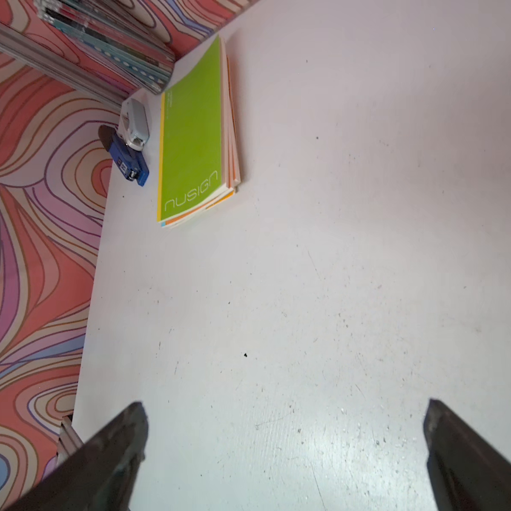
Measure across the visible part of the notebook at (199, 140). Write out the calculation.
Physical size ≈ 21.9 cm
Edges: (199, 60), (199, 212)
Size in the image = 212 - 60 = 152 px
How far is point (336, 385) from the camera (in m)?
0.249
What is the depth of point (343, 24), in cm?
30.0
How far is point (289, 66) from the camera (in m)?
0.343
